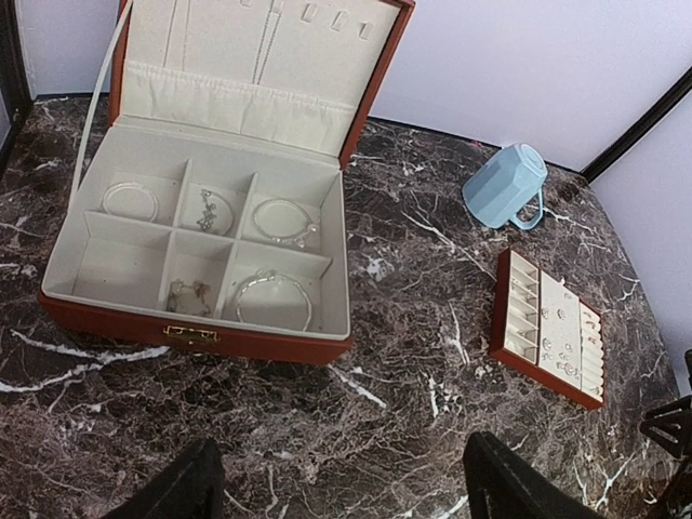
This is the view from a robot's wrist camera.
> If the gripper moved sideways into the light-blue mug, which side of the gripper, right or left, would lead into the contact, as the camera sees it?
Right
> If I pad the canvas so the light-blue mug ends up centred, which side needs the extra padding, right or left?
Right
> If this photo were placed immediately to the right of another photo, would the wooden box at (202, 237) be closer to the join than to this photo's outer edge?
Yes
